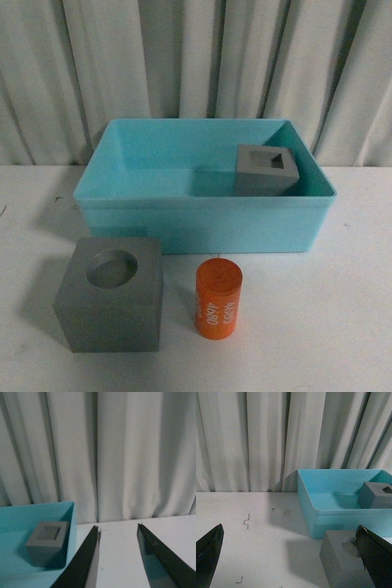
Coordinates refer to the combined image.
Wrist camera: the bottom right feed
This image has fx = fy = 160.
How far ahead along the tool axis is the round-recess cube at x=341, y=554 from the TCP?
That'd be 12.4 centimeters.

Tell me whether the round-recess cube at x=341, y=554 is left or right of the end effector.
Hmm, right.

